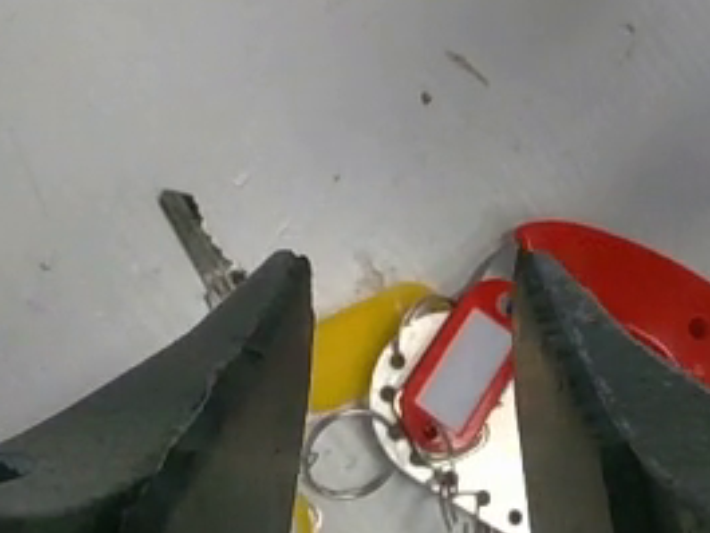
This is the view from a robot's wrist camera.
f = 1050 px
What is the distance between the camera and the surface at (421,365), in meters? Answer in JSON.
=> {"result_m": 0.269}
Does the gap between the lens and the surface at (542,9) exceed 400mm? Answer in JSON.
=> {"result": false}
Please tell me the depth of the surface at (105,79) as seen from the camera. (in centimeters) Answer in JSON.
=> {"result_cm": 27.1}
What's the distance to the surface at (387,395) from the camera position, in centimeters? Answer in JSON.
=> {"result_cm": 27.0}
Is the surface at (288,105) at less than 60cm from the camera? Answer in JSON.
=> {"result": true}
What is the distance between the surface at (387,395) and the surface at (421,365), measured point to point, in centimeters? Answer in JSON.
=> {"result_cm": 1.1}
